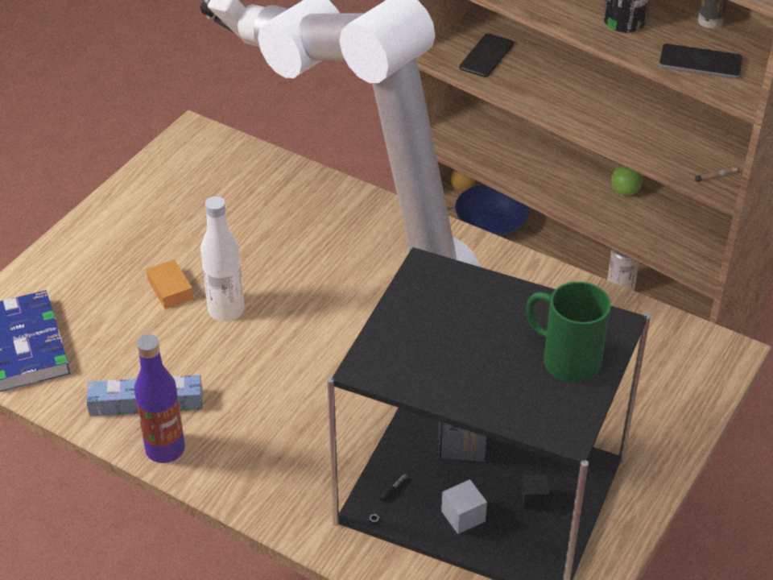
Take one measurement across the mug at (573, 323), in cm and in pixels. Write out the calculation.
Real span ~ 12.8 cm
Edge pixels: (561, 285), (590, 379)
Span in pixels = sqrt((590 - 561)**2 + (379 - 285)**2) = 98 px
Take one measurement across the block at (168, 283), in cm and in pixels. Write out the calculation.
Real span ~ 5.6 cm
Edge pixels: (155, 292), (184, 275)
Span in pixels = sqrt((184 - 155)**2 + (292 - 275)**2) = 34 px
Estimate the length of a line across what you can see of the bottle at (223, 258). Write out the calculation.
Real span ~ 5.8 cm
Edge pixels: (202, 260), (239, 257)
Span in pixels = sqrt((239 - 202)**2 + (260 - 257)**2) = 37 px
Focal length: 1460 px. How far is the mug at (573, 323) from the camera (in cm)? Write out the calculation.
Depth = focal length * real span / span in pixels = 1460 * 12.8 / 98 = 190.7 cm
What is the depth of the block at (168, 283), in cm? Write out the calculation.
Depth = focal length * real span / span in pixels = 1460 * 5.6 / 34 = 240.5 cm
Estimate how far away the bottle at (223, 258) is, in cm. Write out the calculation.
Depth = focal length * real span / span in pixels = 1460 * 5.8 / 37 = 228.9 cm
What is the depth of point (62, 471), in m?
3.344
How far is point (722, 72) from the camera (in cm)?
283.1
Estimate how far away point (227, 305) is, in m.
2.357
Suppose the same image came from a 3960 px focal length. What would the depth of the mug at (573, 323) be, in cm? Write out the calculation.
Depth = focal length * real span / span in pixels = 3960 * 12.8 / 98 = 517.2 cm
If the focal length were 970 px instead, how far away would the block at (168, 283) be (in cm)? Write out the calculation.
Depth = focal length * real span / span in pixels = 970 * 5.6 / 34 = 159.8 cm
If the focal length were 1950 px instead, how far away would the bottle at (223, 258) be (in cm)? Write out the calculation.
Depth = focal length * real span / span in pixels = 1950 * 5.8 / 37 = 305.7 cm
